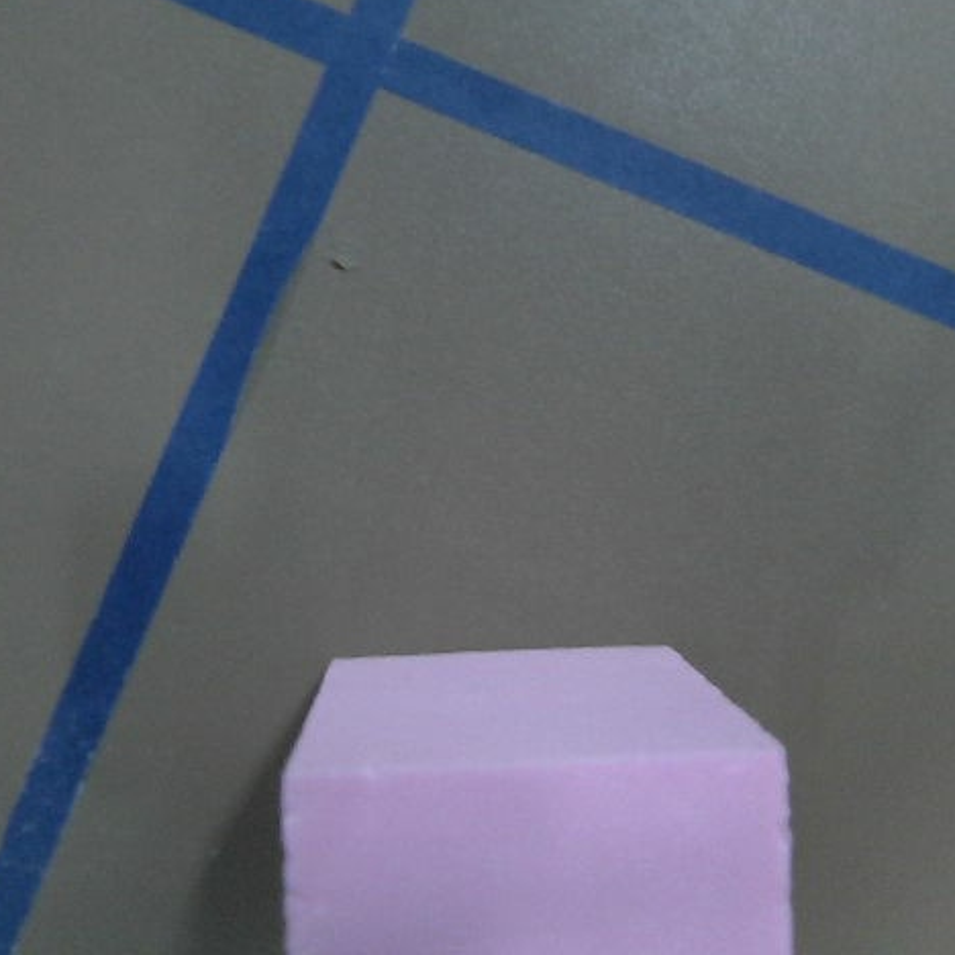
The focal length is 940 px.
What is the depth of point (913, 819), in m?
0.180
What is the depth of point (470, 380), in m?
0.174
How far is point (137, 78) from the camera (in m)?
0.170
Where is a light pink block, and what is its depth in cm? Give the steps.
Pixel: (543, 800)
Edge pixels: (284, 800), (786, 800)
Size in pixels = 786 − 284 = 502 px
True size ≈ 6.2 cm
Depth = focal length × true size / size in pixels = 940 × 6.2 / 502 = 11.6 cm
